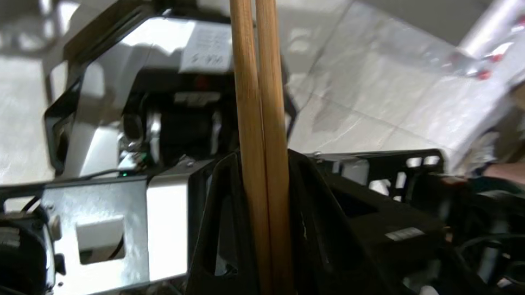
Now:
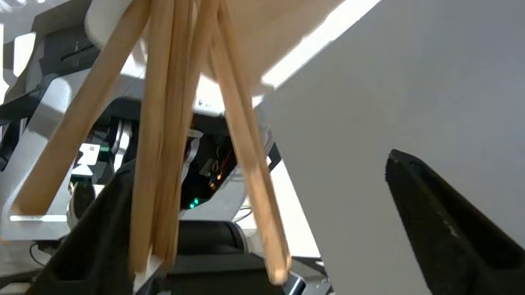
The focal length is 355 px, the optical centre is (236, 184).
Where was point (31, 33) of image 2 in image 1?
[63, 62]
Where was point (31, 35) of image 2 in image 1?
[64, 63]
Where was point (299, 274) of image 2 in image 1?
[336, 162]
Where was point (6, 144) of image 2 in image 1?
[61, 145]
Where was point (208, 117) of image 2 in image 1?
[220, 75]
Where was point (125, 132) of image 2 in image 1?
[154, 115]
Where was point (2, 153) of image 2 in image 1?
[59, 154]
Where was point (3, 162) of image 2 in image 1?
[61, 163]
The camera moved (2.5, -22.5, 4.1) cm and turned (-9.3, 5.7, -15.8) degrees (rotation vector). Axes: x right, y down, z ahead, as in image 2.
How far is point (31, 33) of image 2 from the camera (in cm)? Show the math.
In image 1: (63, 62)
Lens distortion: small
Corrected for the turn = (63, 62) rotated by (9.3, -5.7, 15.8) degrees = (55, -71)
Shift in y = -71 - 33 = -104 px
Pixels from centre = -71 - 184 = -255 px
Depth = (focal length · move down - pixels from centre · move ahead) / shift = (355 · (-22.5) - (-255) · 4.1) / (-104) = (-7987.5 - (-1045.5)) / (-104) = -6942 / (-104) = 66.8 cm
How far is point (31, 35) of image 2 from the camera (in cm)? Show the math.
In image 1: (64, 63)
Lens distortion: small
Corrected for the turn = (64, 63) rotated by (9.3, -5.7, 15.8) degrees = (56, -69)
Shift in y = -69 - 35 = -104 px
Pixels from centre = -69 - 184 = -253 px
Depth = (focal length · move down - pixels from centre · move ahead) / shift = (355 · (-22.5) - (-253) · 4.1) / (-104) = (-7987.5 - (-1037.3)) / (-104) = -6950.2 / (-104) = 66.8 cm
